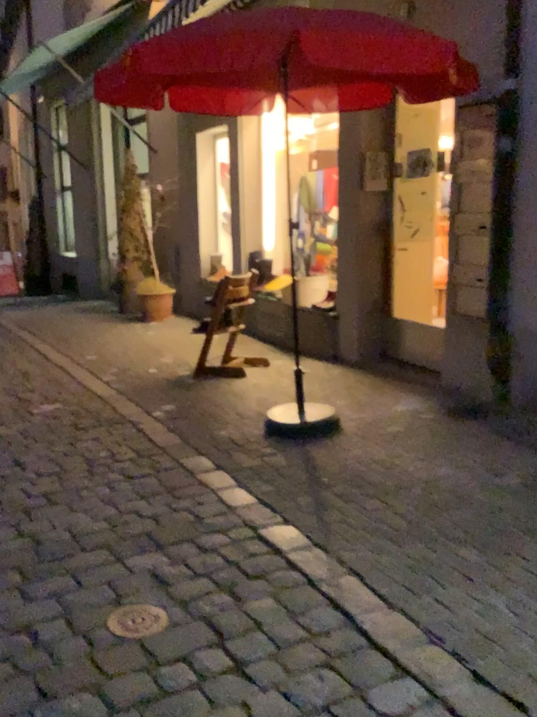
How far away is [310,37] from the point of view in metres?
3.14

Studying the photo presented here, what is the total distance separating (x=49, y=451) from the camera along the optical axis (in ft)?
13.1

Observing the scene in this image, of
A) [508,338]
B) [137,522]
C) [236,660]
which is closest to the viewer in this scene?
[236,660]

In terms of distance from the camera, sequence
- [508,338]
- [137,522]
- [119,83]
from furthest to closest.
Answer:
1. [508,338]
2. [119,83]
3. [137,522]

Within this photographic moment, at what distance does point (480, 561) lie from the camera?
2.65 m

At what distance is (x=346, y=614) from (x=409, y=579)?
1.00 feet

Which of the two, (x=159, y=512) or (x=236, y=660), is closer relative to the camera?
(x=236, y=660)

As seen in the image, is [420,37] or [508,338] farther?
[508,338]

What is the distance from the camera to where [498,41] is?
416 centimetres

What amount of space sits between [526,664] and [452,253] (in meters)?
2.92

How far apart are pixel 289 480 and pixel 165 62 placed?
1.94 m

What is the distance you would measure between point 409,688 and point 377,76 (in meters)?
2.41

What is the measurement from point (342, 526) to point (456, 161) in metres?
2.50

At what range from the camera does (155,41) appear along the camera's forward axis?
3302mm

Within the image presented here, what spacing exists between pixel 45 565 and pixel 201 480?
99 centimetres

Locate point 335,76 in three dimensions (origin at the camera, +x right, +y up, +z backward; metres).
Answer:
(0.28, 1.19, -3.17)

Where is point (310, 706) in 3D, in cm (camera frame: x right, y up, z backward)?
(11, -91, -196)

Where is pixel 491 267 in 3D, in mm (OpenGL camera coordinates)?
(1296, 527, -4406)

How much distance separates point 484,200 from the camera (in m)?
4.31

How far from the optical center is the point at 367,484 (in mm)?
3388

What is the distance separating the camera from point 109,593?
2528 millimetres

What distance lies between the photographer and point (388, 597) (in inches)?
97.1
